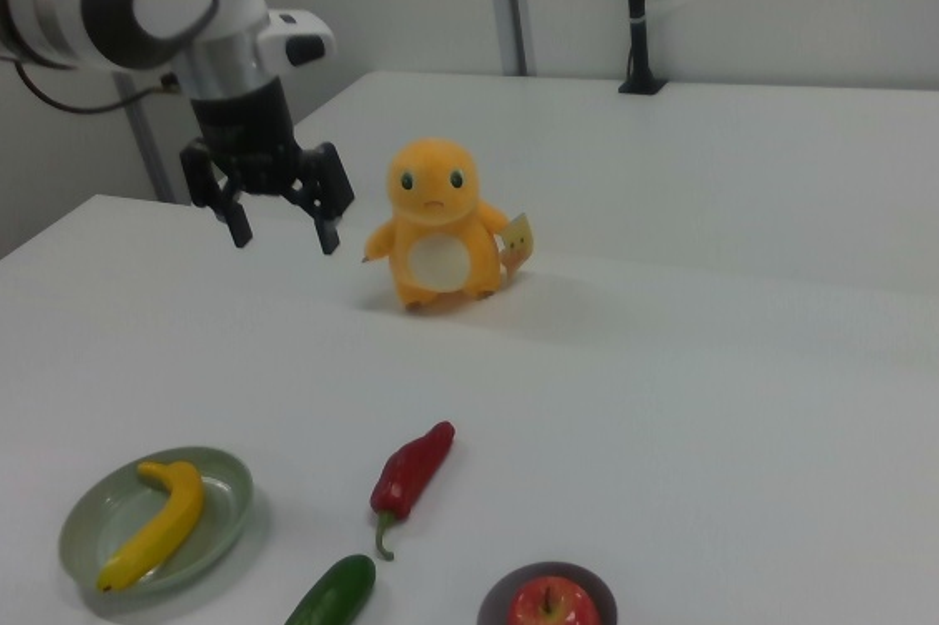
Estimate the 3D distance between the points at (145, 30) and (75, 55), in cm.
5.7
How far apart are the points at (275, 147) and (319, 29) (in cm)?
10.7
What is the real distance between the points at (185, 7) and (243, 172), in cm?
19.1
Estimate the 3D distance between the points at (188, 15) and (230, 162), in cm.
18.6
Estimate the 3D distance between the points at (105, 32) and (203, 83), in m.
0.122
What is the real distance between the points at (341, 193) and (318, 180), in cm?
3.2
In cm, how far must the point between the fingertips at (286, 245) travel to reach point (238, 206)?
5.6
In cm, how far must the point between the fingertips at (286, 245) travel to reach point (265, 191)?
6.6
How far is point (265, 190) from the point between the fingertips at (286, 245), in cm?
6.7
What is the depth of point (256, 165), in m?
0.870
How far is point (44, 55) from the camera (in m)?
0.719
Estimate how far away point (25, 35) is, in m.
0.705
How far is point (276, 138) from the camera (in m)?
0.842
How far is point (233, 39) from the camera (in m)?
0.776
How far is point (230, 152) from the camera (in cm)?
83.5
